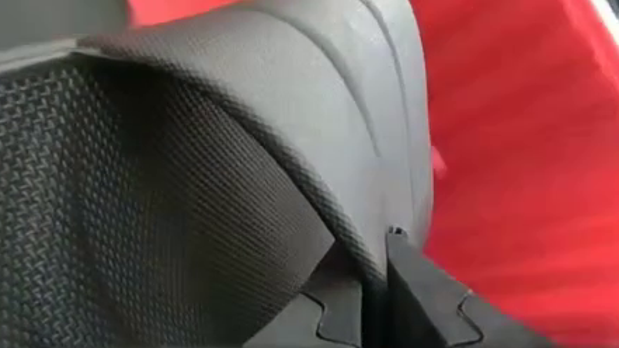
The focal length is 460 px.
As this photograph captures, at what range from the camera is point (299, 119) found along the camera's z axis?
97mm

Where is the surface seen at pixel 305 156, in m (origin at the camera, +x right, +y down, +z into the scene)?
(-0.001, -0.004, 0.091)

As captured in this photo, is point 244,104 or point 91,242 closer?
point 244,104

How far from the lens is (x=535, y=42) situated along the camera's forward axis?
253mm

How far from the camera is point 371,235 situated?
9.5 cm

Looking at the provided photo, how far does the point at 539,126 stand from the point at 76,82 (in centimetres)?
25.9

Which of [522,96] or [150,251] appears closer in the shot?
[150,251]

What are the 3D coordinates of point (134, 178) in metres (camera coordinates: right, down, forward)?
(-0.051, 0.001, 0.134)

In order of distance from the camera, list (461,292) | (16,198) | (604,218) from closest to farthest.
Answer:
(461,292)
(16,198)
(604,218)

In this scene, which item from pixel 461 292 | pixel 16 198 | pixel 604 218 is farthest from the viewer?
pixel 604 218

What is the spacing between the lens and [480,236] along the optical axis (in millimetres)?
306

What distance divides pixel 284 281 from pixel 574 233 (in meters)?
0.20

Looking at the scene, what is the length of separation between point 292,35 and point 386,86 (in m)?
0.04

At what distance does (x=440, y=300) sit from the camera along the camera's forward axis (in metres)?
0.07

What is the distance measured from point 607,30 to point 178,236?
24.5 centimetres

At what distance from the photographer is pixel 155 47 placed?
0.309ft

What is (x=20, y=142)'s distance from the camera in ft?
0.36

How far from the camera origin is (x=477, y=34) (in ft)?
0.88

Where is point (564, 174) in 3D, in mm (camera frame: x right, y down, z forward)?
(159, 0, 274)

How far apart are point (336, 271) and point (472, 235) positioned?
25.5cm

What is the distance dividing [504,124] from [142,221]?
0.24 m

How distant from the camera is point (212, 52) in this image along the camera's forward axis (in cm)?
9.6

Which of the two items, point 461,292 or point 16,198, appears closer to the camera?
point 461,292
